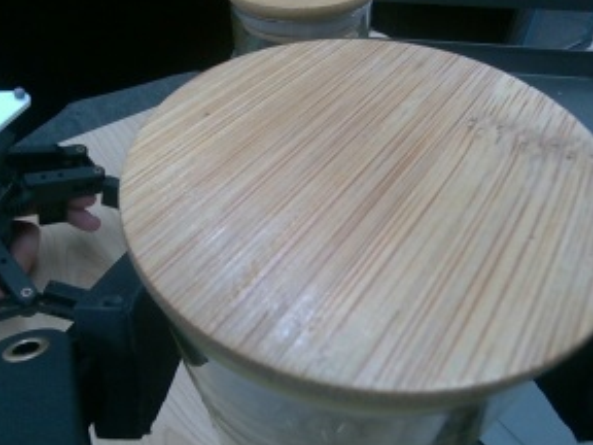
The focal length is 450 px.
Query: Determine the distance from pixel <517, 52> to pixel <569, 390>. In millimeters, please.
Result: 299
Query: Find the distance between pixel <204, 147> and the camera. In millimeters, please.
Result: 70
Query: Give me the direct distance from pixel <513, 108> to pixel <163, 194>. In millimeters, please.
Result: 60
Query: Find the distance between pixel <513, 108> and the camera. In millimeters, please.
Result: 77
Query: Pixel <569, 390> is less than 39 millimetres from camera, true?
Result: no
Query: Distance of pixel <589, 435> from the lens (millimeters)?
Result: 70
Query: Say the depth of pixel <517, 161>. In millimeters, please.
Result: 68
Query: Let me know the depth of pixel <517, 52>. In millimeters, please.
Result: 309
